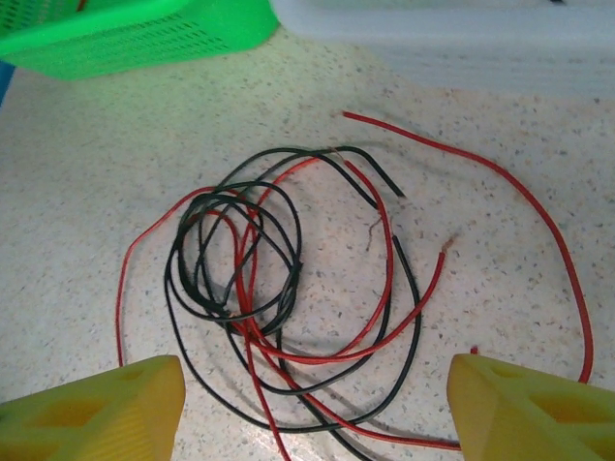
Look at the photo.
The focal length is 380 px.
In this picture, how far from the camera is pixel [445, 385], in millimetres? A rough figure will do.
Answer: 197 millimeters
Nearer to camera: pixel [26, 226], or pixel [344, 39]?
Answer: pixel [344, 39]
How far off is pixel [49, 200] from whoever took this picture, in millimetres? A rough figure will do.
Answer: 402 millimeters
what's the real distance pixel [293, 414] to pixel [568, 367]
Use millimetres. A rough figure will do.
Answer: 151 millimeters
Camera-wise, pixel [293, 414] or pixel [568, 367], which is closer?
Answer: pixel [568, 367]
